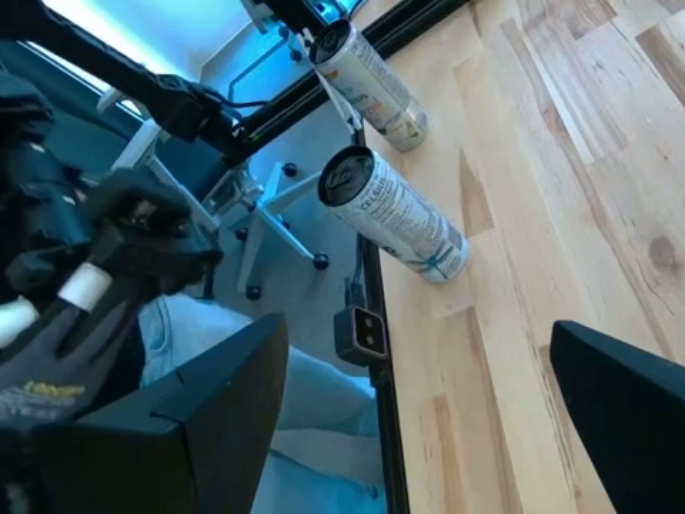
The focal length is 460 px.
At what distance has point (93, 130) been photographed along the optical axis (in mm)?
2030

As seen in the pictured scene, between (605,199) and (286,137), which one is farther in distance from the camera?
(286,137)

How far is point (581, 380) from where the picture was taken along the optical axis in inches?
3.59

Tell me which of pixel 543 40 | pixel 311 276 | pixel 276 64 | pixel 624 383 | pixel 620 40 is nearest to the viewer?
pixel 624 383

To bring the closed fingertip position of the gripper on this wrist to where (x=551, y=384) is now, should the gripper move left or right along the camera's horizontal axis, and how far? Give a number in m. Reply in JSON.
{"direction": "right", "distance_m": 0.141}

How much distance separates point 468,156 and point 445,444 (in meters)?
0.30

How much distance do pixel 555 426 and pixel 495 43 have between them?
443mm

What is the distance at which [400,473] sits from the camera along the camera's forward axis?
0.40m

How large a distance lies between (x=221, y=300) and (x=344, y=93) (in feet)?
6.10

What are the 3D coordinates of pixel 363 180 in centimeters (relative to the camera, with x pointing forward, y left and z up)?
(34.7, -1.6, 5.7)

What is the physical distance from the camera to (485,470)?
0.35 meters

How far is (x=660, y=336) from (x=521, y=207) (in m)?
0.17

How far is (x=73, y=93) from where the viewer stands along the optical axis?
2.27 metres

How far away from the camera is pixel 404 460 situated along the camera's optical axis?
399 millimetres

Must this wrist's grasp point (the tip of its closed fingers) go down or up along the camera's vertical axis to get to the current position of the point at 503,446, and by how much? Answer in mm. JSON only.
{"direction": "down", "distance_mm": 128}

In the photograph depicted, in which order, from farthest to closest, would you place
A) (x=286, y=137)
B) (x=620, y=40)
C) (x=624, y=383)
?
(x=286, y=137)
(x=620, y=40)
(x=624, y=383)

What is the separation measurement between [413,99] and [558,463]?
401mm

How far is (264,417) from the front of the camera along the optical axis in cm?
9.0

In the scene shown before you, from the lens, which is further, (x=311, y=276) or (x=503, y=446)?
(x=311, y=276)

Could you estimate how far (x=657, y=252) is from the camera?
1.087ft

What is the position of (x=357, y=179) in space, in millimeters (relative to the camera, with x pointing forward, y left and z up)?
(354, -12, 59)

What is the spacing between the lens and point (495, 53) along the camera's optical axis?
540mm

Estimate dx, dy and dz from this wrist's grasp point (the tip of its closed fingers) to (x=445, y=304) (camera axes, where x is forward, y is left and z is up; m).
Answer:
(0.330, -0.079, -0.027)

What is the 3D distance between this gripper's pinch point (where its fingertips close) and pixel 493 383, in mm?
300

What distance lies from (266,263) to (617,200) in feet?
6.08

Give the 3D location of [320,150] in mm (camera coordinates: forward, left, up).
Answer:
(2247, 100, 509)
